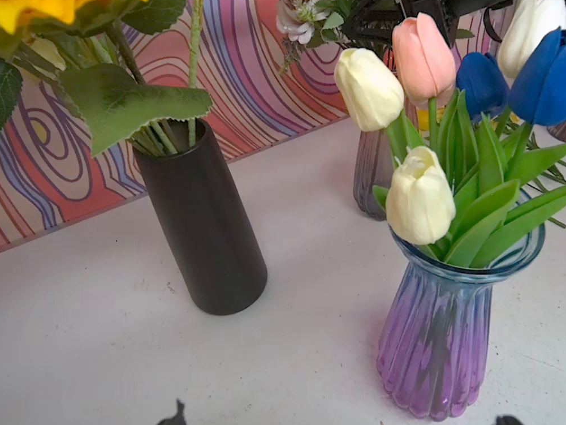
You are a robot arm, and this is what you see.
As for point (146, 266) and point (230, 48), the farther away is point (230, 48).
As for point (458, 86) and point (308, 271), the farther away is point (308, 271).
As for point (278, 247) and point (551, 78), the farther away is point (278, 247).
